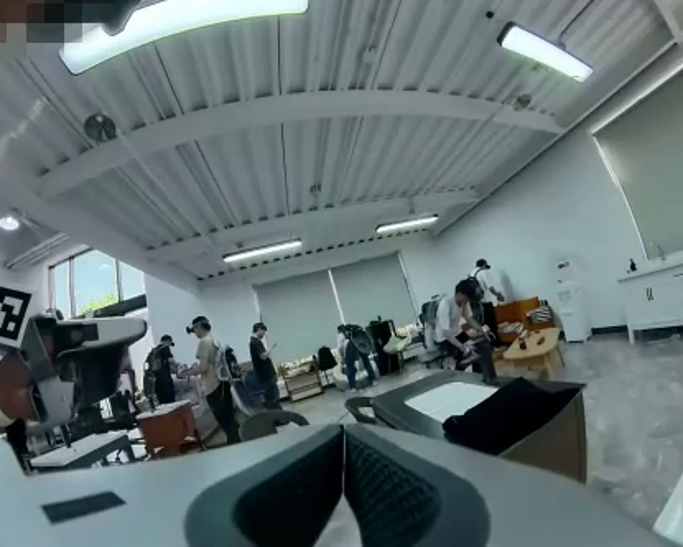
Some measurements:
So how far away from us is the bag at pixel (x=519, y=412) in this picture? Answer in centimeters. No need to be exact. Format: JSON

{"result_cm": 50}

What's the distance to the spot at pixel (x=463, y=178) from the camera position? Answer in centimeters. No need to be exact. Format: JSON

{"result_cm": 377}

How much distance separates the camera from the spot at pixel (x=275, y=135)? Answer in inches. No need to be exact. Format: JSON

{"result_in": 83}

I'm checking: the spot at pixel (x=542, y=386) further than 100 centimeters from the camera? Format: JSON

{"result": false}

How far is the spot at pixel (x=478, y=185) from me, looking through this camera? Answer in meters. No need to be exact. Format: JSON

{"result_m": 4.11}

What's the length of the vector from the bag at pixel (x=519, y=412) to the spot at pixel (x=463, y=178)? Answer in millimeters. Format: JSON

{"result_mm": 4094}

